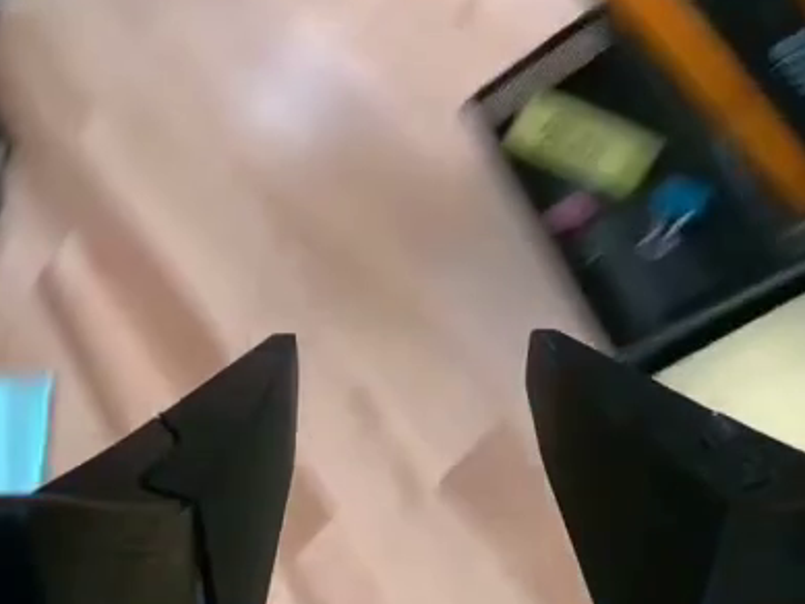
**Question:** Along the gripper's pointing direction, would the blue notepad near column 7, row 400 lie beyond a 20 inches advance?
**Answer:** No.

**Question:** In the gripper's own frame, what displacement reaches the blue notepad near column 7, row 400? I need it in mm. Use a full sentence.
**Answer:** In the gripper's own frame, the offset from the fingertips to the blue notepad near column 7, row 400 is 216 millimetres to the left, 168 millimetres down and 236 millimetres forward.

